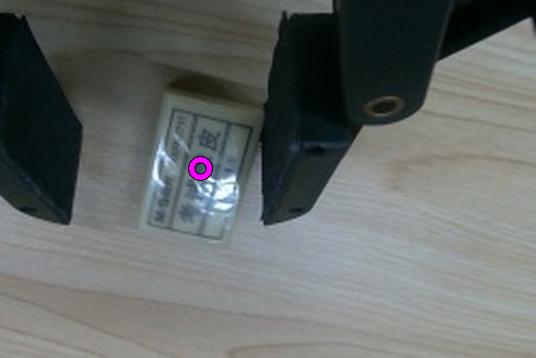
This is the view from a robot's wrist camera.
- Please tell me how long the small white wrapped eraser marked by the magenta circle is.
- 0.031 meters
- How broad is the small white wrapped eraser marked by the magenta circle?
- 0.021 meters
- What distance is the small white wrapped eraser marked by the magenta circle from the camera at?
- 0.102 meters
